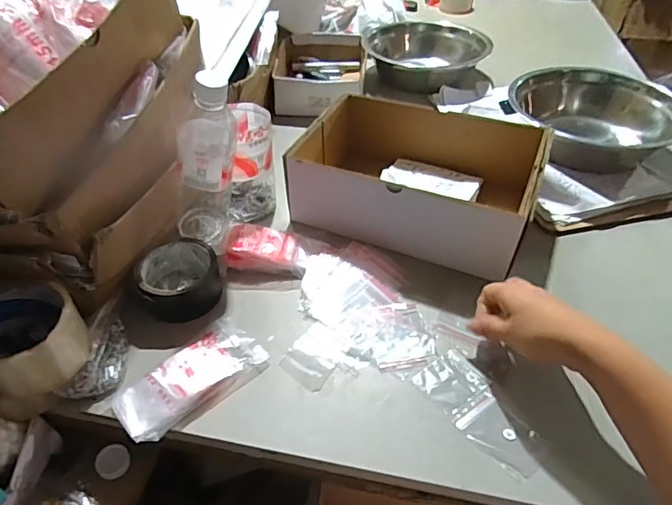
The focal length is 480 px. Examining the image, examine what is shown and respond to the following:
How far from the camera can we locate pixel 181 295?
0.51 meters

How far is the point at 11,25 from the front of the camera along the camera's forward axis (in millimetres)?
385

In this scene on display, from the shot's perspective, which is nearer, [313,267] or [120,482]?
[120,482]

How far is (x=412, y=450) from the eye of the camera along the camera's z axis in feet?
1.38

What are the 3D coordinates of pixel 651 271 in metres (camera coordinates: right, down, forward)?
(0.378, 0.023, 0.594)

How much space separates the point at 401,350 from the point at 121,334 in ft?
0.98

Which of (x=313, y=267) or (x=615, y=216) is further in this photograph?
(x=615, y=216)

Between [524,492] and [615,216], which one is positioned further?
[615,216]

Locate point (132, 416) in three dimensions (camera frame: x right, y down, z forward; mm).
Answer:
(-186, 150, 426)

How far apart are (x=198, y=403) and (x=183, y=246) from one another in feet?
0.62

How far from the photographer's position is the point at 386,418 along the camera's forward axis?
0.44 m

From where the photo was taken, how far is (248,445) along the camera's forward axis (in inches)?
16.74

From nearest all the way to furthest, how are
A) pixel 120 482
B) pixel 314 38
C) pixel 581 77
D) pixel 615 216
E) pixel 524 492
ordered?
pixel 524 492, pixel 120 482, pixel 615 216, pixel 581 77, pixel 314 38

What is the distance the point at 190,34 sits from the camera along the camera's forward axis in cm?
54.3

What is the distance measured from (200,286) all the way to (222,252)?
6.1 cm

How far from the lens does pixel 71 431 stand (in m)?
0.48

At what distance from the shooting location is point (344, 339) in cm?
50.9

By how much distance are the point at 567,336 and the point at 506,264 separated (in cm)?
16.3

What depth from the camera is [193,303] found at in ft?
1.73

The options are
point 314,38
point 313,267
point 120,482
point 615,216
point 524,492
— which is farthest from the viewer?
point 314,38

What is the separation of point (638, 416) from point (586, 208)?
0.36m

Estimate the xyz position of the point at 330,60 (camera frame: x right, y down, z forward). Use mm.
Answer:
(-13, -423, 1051)

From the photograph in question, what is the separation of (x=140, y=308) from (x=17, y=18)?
30.4 cm
